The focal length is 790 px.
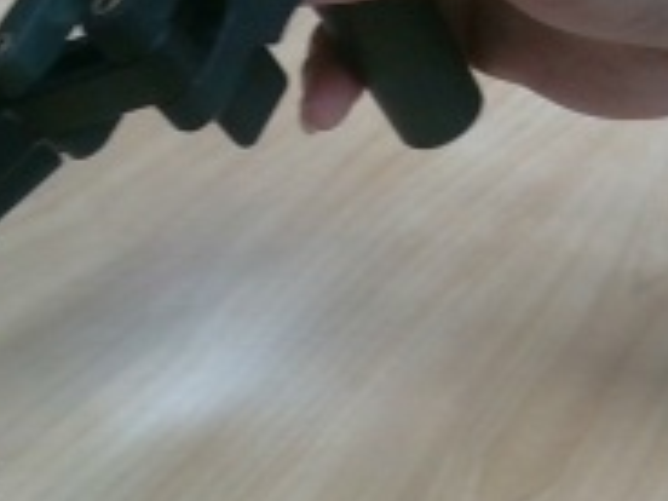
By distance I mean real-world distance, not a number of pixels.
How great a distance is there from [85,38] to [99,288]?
17.9 cm

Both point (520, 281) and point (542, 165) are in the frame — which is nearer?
point (520, 281)

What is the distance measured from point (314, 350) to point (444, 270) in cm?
6.7

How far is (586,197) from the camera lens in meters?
0.352

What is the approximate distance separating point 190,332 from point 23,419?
0.063 m

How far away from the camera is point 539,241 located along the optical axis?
1.077 feet

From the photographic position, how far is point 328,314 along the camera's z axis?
0.285 m

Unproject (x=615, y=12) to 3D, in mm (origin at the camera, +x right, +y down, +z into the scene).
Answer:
(51, -43, 154)

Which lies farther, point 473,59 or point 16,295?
point 16,295

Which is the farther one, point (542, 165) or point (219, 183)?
point (542, 165)

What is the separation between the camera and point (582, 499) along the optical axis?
0.248 meters

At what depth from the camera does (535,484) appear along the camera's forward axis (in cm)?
24.9

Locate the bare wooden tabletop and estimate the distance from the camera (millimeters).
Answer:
(248,422), 248 millimeters

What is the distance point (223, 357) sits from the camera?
26.4cm

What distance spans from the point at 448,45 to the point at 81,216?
166 mm

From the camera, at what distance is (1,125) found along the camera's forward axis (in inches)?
4.53

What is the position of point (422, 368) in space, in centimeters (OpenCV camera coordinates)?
(3.0, 4.1, 27.4)

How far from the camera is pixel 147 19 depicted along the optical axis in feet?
0.334
